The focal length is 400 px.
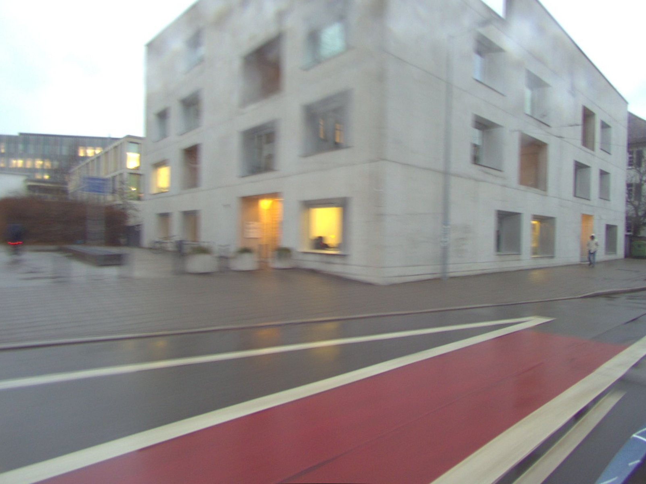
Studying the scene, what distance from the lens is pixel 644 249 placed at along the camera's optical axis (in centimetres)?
3240

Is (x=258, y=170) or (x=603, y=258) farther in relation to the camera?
(x=603, y=258)

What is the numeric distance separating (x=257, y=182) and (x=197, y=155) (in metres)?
8.04

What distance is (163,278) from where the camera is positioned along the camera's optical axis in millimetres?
11575

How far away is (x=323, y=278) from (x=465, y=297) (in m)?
4.30

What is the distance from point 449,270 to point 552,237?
35.6 feet

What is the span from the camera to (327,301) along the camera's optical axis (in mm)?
9547

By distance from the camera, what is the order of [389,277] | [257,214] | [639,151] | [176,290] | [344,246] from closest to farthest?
1. [176,290]
2. [389,277]
3. [344,246]
4. [257,214]
5. [639,151]

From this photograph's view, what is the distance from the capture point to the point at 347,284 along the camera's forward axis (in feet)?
39.7

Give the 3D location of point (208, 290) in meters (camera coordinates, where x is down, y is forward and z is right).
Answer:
(1.16, 10.03, -2.86)

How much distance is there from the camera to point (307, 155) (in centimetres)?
1533

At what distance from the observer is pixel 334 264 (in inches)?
558

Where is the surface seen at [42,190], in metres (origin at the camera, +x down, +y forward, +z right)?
(-3.14, 25.18, -17.63)

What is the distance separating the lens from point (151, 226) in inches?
1139

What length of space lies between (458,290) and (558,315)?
138 inches

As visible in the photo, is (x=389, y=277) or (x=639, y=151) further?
(x=639, y=151)

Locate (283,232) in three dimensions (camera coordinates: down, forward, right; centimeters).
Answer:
(-38, 1653, -164)

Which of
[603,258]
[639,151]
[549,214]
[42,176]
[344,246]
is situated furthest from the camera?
[639,151]

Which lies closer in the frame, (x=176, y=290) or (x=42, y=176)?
(x=176, y=290)

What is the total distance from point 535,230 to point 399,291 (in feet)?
53.2

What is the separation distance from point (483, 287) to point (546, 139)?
12353mm

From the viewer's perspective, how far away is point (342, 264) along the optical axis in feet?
45.6

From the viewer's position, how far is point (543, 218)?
2169cm
